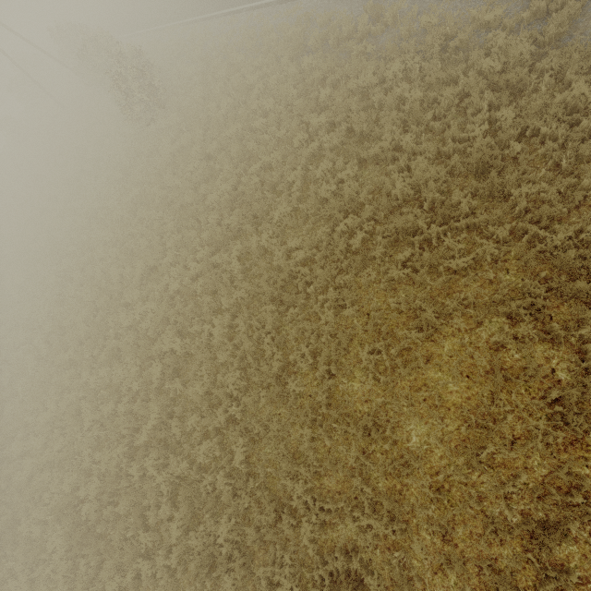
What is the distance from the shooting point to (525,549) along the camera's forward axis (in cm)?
480

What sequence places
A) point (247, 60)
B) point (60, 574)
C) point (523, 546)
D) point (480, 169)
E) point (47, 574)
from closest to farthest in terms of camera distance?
point (523, 546), point (480, 169), point (60, 574), point (47, 574), point (247, 60)

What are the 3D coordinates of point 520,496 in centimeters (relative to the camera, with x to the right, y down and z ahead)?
(383, 342, 504)

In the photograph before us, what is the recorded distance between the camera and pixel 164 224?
13117mm

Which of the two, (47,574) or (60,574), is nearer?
(60,574)

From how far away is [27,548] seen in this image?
32.2 feet

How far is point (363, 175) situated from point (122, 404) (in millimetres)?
10870

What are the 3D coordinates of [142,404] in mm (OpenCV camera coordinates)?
(-5051, 3586, 9766)

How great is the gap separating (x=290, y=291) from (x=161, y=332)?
542cm

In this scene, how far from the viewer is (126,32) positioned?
2691 centimetres

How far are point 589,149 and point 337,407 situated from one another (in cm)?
770

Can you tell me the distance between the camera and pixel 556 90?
23.2 ft

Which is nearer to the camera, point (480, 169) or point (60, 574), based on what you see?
point (480, 169)

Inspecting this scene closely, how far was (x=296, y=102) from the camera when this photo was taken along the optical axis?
11133mm

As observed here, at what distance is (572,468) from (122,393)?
1180 centimetres

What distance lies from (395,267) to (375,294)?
0.99 metres

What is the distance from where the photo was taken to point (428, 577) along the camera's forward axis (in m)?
5.24

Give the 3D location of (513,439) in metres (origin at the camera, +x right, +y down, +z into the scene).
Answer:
(3.93, 2.59, 5.32)

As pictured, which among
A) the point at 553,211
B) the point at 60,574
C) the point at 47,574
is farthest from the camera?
the point at 47,574

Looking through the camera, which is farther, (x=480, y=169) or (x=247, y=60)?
(x=247, y=60)

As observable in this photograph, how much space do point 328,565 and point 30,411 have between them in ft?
46.2

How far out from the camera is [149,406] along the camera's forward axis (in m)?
9.95

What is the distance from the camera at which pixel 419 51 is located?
372 inches
